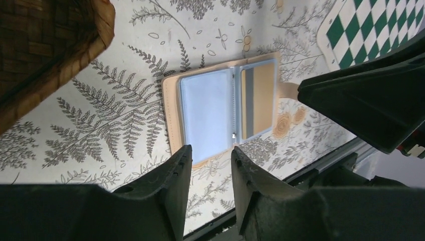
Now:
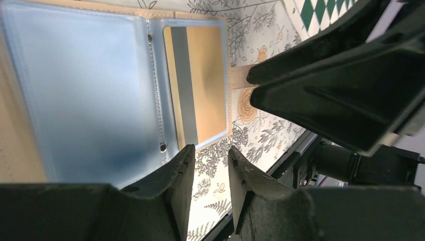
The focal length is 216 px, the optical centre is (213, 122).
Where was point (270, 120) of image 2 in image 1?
[296, 140]
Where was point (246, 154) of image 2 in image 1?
[272, 161]
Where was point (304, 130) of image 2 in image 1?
[326, 153]
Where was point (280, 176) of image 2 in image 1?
[297, 185]
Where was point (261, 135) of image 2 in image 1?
[287, 150]
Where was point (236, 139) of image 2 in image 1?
[267, 149]
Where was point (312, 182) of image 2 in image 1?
hidden
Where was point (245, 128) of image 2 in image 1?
[276, 143]
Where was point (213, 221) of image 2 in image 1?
hidden
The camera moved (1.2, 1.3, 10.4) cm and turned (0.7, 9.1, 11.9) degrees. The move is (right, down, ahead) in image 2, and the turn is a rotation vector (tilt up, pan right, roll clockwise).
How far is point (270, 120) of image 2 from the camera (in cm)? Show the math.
In image 1: (296, 140)
Lens distortion: small
Corrected for the turn = (296, 140) rotated by (-0.7, -9.1, -11.9) degrees = (261, 128)
Parallax in x = 261 - 270 = -9 px, too small to triangulate
Estimated depth ≈ 27.5 cm
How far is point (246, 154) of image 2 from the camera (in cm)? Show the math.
In image 1: (272, 161)
Lens distortion: small
Corrected for the turn = (272, 161) rotated by (-0.7, -9.1, -11.9) degrees = (243, 153)
Parallax in x = 243 - 246 = -3 px, too small to triangulate
Estimated depth ≈ 24.7 cm
